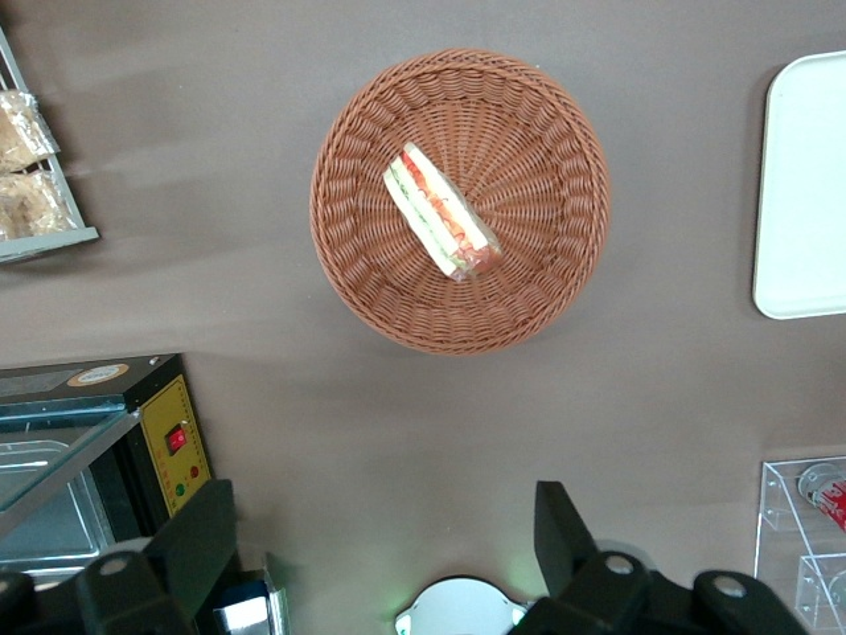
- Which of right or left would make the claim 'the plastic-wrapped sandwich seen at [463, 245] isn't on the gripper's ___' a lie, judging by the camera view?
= right
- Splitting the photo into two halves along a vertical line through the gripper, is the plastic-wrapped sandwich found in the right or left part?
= right
